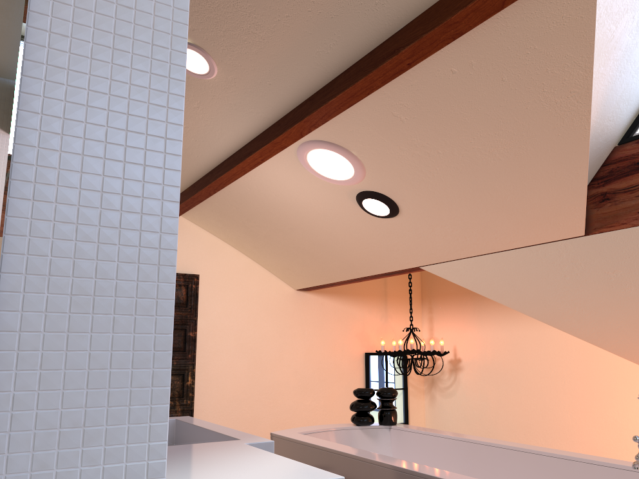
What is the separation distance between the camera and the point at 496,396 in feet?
14.6

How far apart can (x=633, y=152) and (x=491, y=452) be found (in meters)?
1.43

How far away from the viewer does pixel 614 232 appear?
2.37 m

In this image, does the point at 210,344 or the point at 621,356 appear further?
the point at 210,344

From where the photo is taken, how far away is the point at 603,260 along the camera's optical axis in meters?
2.48

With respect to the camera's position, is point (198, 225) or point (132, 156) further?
point (198, 225)

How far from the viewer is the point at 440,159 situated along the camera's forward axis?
8.14 ft

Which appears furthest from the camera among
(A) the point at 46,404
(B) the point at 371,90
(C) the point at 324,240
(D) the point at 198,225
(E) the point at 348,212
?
(D) the point at 198,225

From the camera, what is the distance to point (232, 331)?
430cm

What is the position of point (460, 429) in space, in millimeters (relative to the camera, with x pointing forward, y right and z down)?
(4750, 1187, 1605)

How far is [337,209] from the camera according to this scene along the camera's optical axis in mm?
3228

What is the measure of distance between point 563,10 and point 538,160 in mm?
674

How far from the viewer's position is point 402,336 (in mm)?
5137

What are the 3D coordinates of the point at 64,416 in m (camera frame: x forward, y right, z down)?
(0.53, -0.24, 0.17)

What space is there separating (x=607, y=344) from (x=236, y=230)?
2489 mm

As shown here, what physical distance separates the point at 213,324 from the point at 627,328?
2752mm

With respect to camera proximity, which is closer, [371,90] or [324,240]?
[371,90]

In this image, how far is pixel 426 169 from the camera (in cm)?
258

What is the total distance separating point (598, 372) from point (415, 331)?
5.75 ft

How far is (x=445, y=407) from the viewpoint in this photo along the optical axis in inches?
194

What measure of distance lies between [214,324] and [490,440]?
7.50 ft

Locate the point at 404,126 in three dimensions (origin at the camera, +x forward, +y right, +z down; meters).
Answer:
(2.38, 0.35, -0.47)

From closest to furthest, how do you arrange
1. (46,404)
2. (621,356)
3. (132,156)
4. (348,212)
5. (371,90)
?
1. (46,404)
2. (132,156)
3. (371,90)
4. (621,356)
5. (348,212)
